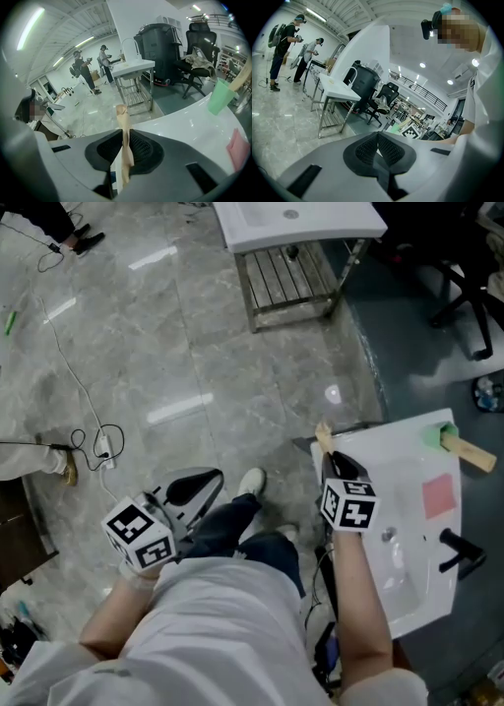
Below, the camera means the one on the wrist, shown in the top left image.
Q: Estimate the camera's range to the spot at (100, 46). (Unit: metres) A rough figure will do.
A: 3.26
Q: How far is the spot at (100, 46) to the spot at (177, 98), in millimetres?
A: 5312
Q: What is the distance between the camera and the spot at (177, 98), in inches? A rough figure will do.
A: 29
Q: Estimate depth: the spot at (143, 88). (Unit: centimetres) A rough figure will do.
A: 122
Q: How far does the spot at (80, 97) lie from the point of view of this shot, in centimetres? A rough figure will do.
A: 246
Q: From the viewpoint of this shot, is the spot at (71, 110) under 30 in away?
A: no
